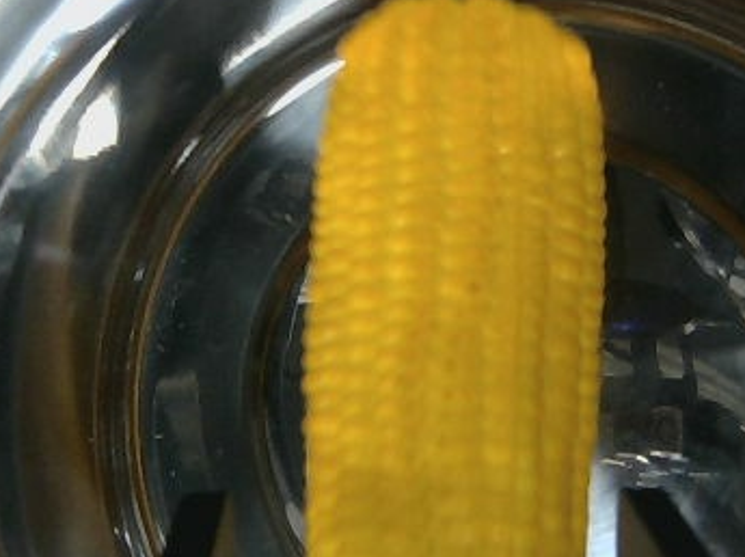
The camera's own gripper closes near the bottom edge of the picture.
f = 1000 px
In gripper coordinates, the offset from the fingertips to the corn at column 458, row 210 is 0.9 cm to the right, 5.0 cm up and 2.9 cm forward.
